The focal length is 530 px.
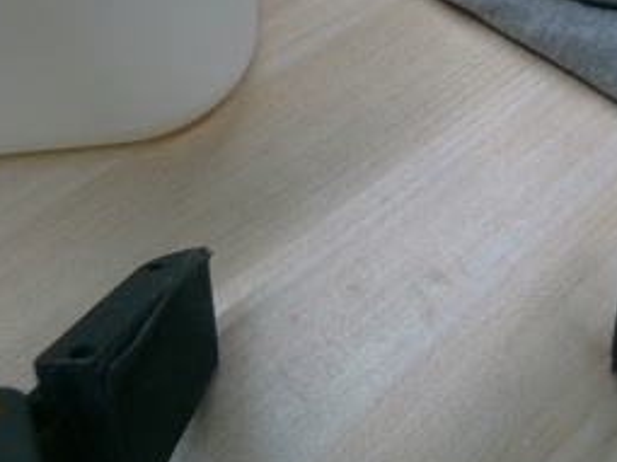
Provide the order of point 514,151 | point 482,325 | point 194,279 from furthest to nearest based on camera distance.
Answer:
point 514,151, point 482,325, point 194,279

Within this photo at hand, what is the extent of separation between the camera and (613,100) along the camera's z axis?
0.432 ft

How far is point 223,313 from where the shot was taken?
11.1 cm

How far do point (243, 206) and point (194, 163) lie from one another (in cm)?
1.8

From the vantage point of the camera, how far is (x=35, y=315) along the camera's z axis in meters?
0.114

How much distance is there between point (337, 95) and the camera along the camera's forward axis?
139mm

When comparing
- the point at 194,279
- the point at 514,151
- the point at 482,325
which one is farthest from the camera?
the point at 514,151

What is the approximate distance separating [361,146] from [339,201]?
0.056 feet

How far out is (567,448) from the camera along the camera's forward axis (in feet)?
0.300

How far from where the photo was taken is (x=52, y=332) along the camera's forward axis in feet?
0.367

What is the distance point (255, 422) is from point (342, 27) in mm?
109

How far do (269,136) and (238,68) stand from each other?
0.083ft

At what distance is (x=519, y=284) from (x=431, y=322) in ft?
0.070

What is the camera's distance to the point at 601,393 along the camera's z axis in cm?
9.6

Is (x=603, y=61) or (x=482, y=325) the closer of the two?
(x=482, y=325)

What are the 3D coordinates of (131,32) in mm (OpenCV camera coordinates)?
(-47, -54, 151)

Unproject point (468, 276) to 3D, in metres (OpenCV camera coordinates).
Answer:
(0.035, 0.010, 0.110)

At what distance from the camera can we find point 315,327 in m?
0.108

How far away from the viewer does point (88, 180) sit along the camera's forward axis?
0.130 m

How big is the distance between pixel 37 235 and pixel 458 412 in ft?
0.320

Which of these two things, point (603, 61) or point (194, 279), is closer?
point (194, 279)

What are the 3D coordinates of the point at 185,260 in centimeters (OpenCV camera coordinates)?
(-1.9, 0.5, 8.7)

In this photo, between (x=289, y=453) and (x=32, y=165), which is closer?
(x=289, y=453)
